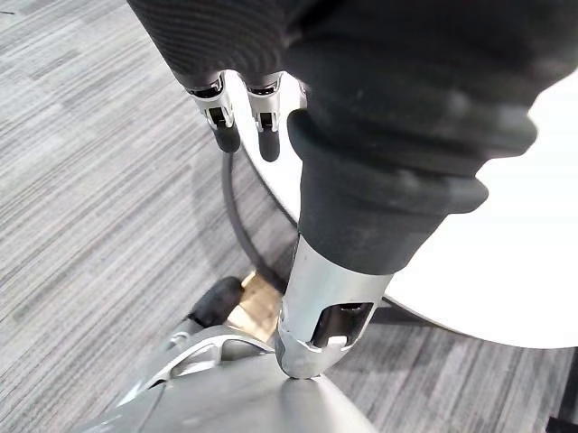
1. How much farther into the scene does the spot at pixel (406, 397) lie than the spot at pixel (327, 306)?
0.486m
2. How much farther into the scene does the spot at pixel (115, 340) lie than the spot at pixel (412, 158)?
0.447m
3. Tell me how far into the scene the spot at pixel (88, 212) sits, measured from the camera.
0.547m
